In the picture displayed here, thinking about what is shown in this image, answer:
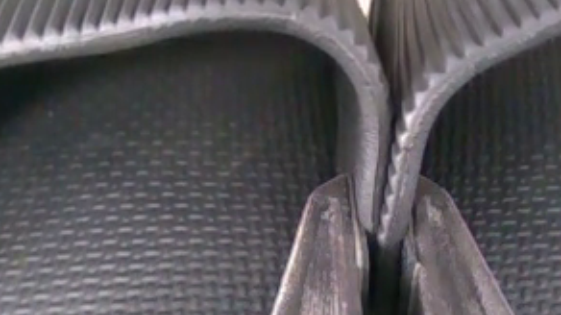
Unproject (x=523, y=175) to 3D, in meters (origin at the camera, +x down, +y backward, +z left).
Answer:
(0.004, -0.150, -0.060)

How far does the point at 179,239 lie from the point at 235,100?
0.039 meters

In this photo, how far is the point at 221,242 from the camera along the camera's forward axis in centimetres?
14.7

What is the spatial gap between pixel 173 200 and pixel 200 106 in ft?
0.088

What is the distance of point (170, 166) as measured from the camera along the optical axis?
15.9 cm

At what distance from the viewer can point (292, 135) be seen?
0.160m

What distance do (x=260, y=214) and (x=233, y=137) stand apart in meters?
0.023

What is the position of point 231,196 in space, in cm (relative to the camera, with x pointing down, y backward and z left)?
(1.0, -15.4, 1.2)

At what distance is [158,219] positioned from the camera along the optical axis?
0.152 metres

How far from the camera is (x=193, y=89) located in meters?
0.168

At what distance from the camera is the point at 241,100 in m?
0.165

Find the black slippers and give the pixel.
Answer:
(106, 289)

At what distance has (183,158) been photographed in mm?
160

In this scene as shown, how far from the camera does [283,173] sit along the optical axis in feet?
0.511

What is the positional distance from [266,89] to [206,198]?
33 millimetres
